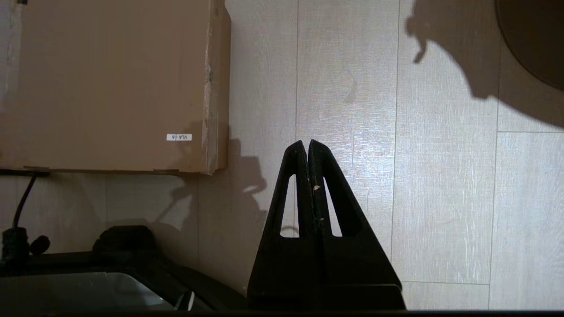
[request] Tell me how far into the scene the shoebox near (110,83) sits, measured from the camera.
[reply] 460 mm or so.
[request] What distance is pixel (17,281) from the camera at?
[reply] Roughly 369 mm.
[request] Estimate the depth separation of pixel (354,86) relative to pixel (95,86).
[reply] The gap is 127 mm.
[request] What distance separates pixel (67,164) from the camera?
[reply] 451 mm, roughly.
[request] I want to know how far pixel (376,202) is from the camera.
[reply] That's 600 mm.
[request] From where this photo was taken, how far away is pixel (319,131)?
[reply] Looks like 596 mm.
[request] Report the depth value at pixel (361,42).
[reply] Roughly 579 mm from the viewpoint.
